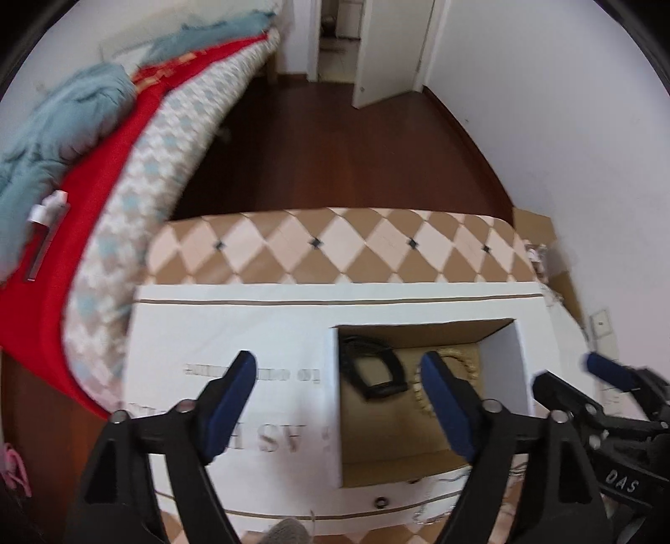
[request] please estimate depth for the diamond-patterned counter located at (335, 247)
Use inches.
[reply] around 12.0in
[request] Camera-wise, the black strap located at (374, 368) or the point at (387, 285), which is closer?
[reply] the black strap located at (374, 368)
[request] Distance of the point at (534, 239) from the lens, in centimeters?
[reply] around 67.1cm
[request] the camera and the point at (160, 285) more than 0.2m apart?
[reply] yes
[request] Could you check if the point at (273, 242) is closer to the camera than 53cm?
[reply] yes
